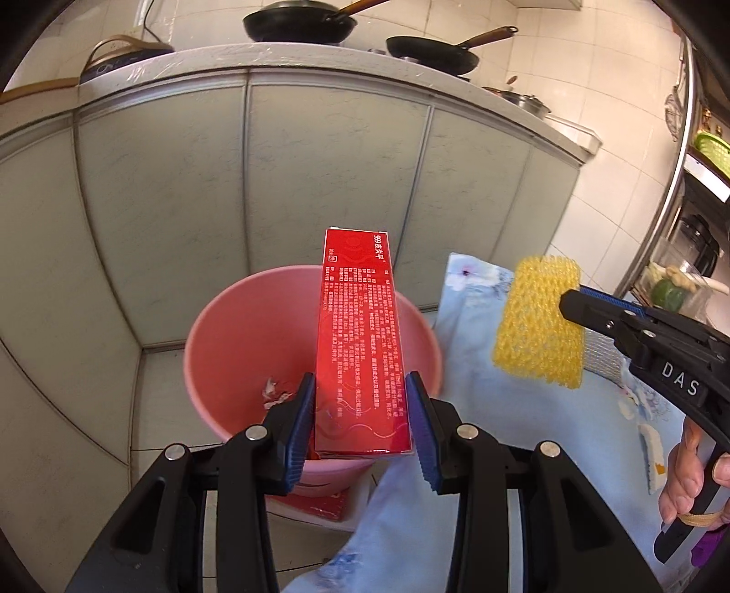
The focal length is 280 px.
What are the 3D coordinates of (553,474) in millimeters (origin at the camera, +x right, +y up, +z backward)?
(50, -43, -52)

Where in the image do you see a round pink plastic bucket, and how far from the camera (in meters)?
[292,338], 0.357 meters

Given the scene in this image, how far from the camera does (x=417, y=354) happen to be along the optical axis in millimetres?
266

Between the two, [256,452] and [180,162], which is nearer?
[256,452]

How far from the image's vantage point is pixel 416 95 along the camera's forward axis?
477mm

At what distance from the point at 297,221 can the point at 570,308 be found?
575 millimetres

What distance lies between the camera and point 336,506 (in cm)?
31.9

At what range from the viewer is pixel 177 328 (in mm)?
657

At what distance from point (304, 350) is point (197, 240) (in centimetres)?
38.7

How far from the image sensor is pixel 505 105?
0.52 m

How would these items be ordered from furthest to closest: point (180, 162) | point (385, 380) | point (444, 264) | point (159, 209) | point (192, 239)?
point (444, 264)
point (192, 239)
point (159, 209)
point (180, 162)
point (385, 380)

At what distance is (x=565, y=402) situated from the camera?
0.759ft

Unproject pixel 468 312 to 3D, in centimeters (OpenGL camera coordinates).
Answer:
(11.9, -0.4, -30.2)

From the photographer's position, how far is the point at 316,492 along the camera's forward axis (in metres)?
0.28

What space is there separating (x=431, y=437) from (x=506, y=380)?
20.8 cm

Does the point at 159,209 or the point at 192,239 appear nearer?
the point at 159,209

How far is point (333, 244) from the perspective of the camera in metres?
0.17

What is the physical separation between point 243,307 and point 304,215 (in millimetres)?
377
